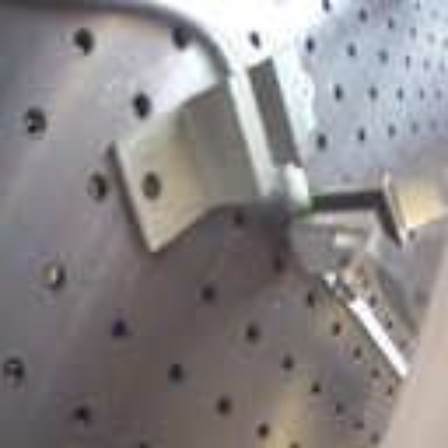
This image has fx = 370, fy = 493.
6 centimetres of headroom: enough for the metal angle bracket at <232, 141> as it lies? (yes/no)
Yes.

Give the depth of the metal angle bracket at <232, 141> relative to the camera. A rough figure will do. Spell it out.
Eleven centimetres.

